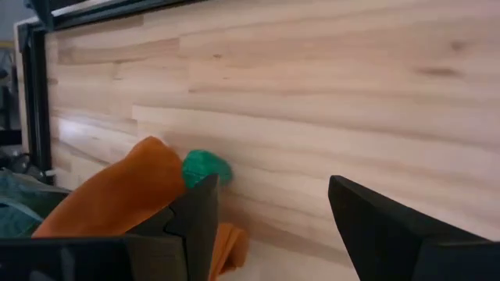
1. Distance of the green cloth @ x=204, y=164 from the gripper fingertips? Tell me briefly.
Something like 17.3 cm.
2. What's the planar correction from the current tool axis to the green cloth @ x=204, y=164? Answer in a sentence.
It's 6.0 cm to the left and 6.1 cm down in the gripper's frame.
